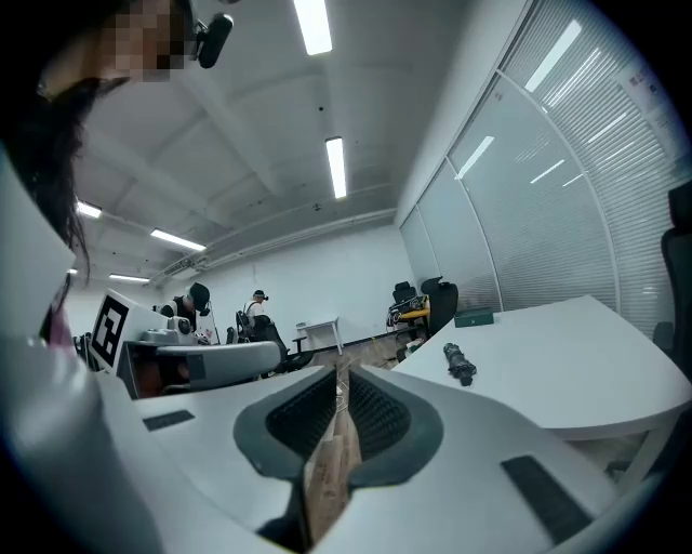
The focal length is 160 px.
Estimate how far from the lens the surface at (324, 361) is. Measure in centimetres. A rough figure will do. 283
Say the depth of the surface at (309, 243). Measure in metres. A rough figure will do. 3.69
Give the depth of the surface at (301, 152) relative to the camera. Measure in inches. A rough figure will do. 91
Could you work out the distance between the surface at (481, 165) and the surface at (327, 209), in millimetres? 3162
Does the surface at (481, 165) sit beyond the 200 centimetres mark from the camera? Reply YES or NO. NO.
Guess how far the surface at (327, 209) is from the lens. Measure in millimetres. 3645
